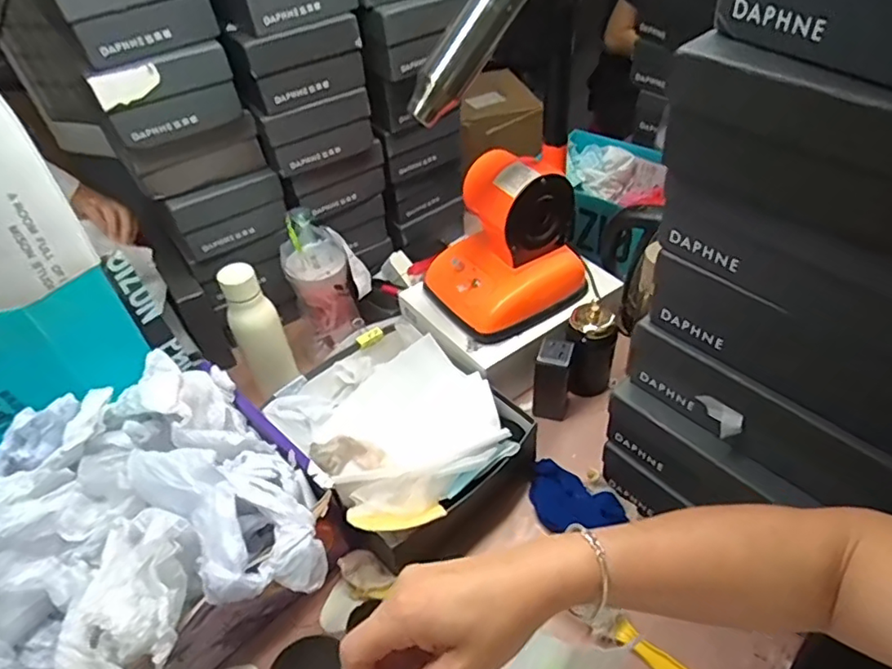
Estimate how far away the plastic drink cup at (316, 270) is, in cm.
93.8
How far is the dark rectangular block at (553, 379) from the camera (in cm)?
89.4
